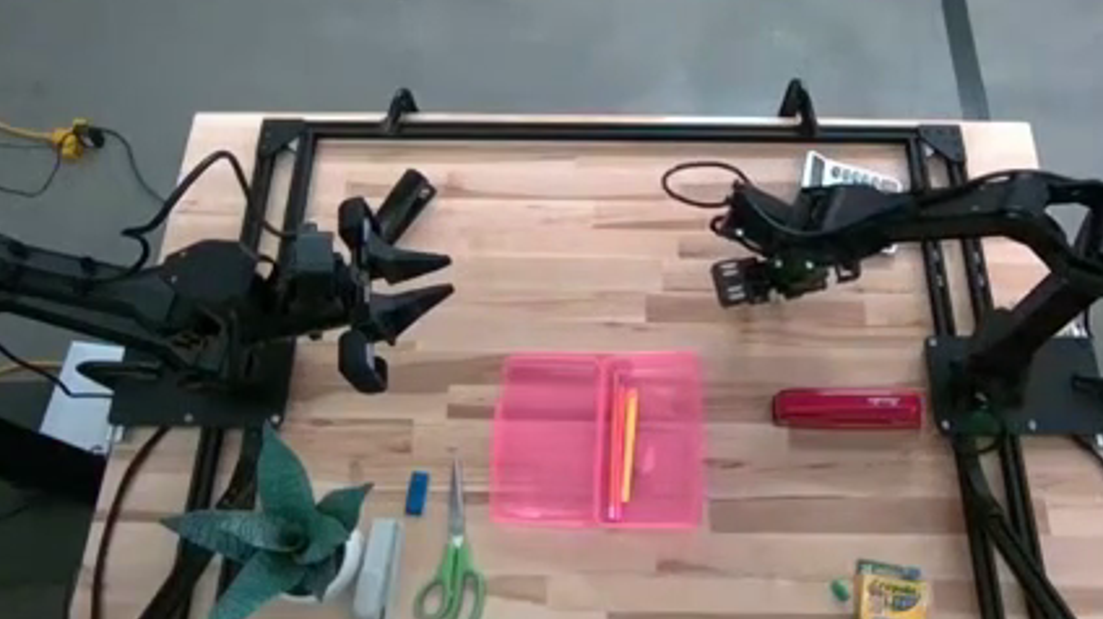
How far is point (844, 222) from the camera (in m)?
0.822
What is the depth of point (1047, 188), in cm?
70.7
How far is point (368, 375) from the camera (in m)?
0.728
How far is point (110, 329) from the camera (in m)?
0.859
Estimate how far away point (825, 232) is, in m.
0.830
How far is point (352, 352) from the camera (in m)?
0.712
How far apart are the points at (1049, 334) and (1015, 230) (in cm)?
18.2
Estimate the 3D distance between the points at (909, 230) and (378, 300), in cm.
49.8
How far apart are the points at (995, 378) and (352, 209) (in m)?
0.704
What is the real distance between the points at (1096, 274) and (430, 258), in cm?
57.9
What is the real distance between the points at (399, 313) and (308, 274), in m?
0.098
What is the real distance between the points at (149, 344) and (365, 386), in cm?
30.0
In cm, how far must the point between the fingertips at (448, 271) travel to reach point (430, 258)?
2.1
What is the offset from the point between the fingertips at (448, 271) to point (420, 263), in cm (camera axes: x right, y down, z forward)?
-2.9, -0.7, 0.8
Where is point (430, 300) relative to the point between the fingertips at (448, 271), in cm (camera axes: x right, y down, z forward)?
-1.6, 2.7, -0.8
